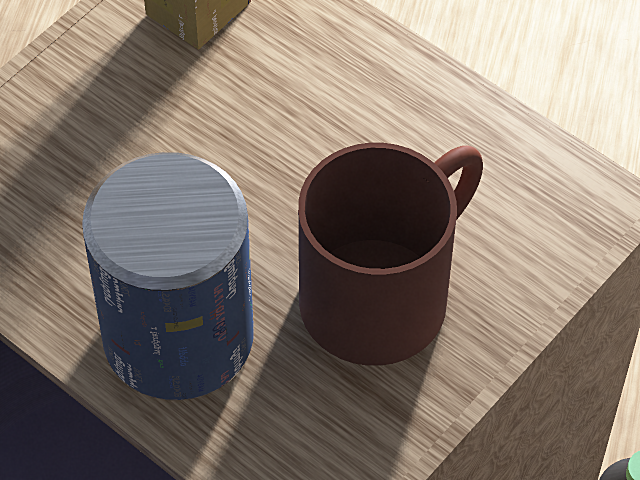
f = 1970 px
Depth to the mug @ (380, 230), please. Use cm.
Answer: Looks like 99.1 cm.
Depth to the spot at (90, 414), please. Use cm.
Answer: Looks like 111.1 cm.
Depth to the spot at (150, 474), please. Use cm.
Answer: Looks like 109.0 cm.
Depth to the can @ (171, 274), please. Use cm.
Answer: Looks like 86.2 cm.
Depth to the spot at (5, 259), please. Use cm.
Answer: Looks like 99.6 cm.
